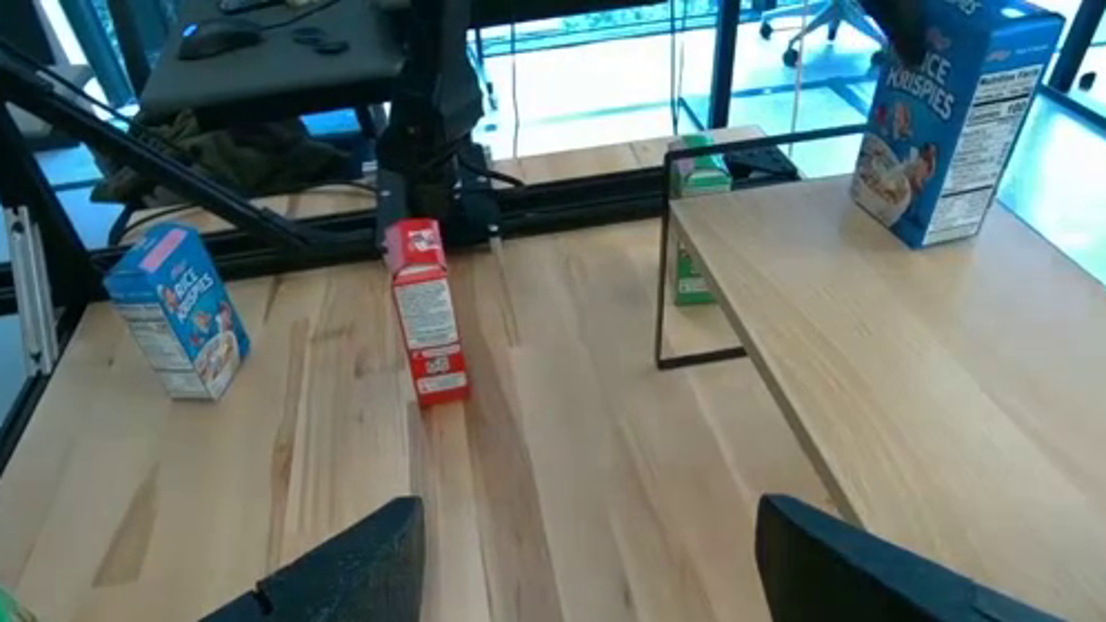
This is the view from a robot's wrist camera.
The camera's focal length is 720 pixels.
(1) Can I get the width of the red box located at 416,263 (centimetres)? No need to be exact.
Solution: 4 cm or so.
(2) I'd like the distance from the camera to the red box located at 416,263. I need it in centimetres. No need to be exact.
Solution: Depth: 50 cm.
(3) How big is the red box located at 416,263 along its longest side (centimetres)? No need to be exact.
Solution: It's 14 cm long.
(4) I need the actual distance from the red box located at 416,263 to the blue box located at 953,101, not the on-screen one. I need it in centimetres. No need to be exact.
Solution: The distance is about 33 cm.
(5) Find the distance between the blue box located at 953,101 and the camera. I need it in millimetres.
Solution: Depth: 368 mm.
